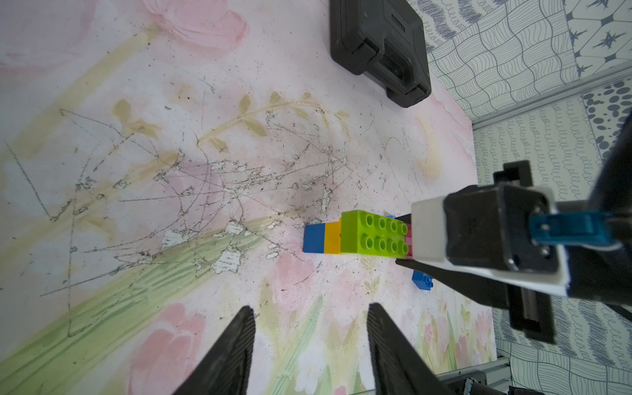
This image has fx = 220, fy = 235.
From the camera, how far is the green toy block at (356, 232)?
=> approx. 0.172 m
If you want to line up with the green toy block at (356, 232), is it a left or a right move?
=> right
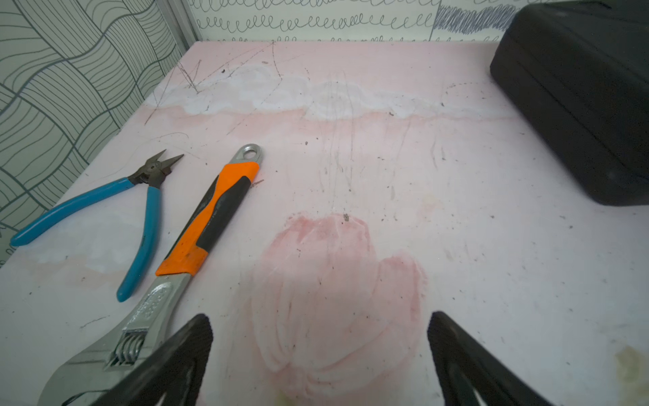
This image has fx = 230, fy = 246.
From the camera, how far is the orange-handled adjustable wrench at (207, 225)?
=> approx. 0.161 m
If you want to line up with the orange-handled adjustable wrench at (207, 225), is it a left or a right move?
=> left
